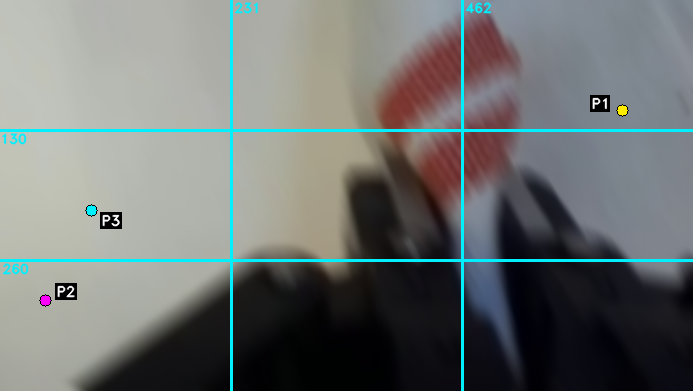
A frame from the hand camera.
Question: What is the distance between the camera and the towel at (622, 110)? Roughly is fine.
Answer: Around 8 inches

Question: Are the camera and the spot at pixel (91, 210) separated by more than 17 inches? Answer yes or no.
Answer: No

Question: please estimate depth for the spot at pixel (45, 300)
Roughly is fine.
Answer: Around 10 inches

